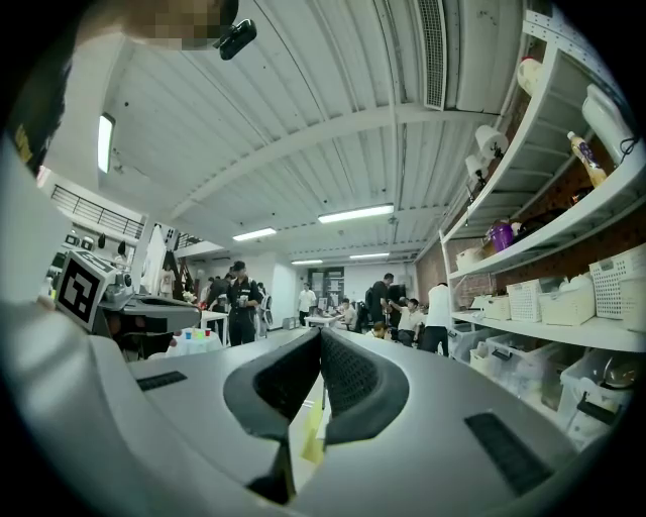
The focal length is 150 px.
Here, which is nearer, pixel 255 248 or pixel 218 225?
pixel 218 225

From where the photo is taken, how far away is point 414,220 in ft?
10.509

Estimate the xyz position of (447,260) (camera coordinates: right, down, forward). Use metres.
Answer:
(1.466, 0.080, 1.504)

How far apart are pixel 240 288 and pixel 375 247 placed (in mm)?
4252

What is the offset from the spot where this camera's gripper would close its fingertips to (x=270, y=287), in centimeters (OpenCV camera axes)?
(-178.9, 108.1, 471.7)

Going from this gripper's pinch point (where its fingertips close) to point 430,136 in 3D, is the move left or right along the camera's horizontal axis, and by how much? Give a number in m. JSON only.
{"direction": "right", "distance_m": 1.257}

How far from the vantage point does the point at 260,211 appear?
116.47 inches

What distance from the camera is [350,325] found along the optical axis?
337.3cm

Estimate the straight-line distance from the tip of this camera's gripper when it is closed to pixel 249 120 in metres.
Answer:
1.989

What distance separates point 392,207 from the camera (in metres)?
2.084

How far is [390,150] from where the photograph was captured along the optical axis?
62.80 inches

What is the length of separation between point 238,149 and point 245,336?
7.603 ft

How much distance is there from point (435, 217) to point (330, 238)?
2.762 metres

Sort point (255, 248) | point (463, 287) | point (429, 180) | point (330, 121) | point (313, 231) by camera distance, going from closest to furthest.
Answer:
point (330, 121), point (463, 287), point (429, 180), point (313, 231), point (255, 248)

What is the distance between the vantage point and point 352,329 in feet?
10.887

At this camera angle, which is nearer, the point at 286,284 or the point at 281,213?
the point at 281,213

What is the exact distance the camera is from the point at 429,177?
6.271ft

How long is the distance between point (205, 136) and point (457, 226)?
9.654 ft

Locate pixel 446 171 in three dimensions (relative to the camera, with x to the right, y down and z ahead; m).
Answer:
(1.819, -1.219, 1.718)

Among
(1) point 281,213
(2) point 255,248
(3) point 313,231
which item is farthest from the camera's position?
(2) point 255,248

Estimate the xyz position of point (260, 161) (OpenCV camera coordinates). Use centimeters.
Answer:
(-74.2, -108.7, 155.0)

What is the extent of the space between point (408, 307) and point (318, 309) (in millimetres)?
2059

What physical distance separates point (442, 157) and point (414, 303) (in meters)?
2.611

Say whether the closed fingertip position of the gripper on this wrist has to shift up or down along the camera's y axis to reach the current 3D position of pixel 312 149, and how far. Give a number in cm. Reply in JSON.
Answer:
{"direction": "up", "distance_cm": 133.3}

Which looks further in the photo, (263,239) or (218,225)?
(263,239)

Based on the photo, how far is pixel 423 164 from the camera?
170.6cm

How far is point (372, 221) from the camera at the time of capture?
126.83 inches
